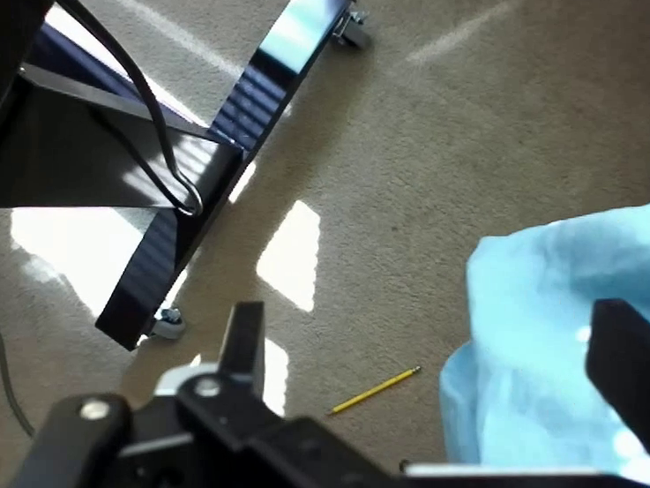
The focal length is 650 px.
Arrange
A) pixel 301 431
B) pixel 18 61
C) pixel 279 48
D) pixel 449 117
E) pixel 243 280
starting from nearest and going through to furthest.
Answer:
1. pixel 301 431
2. pixel 18 61
3. pixel 279 48
4. pixel 449 117
5. pixel 243 280

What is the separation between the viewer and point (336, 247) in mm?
1029

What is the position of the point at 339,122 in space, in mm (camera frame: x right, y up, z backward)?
(23, 191, -1013)

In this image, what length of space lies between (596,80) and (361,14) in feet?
1.182

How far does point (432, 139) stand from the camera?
39.06 inches

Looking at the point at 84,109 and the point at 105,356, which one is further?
the point at 105,356

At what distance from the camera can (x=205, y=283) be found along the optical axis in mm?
1071

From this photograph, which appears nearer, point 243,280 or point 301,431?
point 301,431

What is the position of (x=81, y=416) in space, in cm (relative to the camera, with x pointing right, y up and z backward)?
(-4.0, -2.8, -10.5)

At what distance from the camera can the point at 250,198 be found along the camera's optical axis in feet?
3.430

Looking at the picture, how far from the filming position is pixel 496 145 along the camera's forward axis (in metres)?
0.978

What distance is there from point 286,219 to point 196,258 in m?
0.167

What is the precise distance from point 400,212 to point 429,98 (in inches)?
7.02

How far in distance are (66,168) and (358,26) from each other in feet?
1.920

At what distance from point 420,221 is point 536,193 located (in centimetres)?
17.6

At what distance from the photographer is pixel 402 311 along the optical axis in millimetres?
1023

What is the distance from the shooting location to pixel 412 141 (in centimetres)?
99.7

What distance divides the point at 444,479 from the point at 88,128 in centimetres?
50.3

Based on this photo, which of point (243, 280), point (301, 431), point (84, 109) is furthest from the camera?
point (243, 280)

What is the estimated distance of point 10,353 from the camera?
1.154 metres

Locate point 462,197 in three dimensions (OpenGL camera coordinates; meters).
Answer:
(0.210, 0.071, -0.992)

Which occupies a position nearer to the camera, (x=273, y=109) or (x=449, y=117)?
(x=273, y=109)

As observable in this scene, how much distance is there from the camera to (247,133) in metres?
0.903
